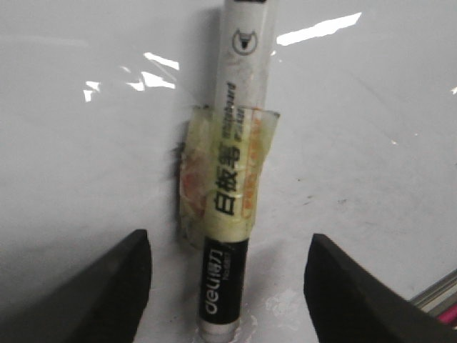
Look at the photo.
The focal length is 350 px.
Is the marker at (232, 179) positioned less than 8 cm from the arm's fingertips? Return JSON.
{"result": true}
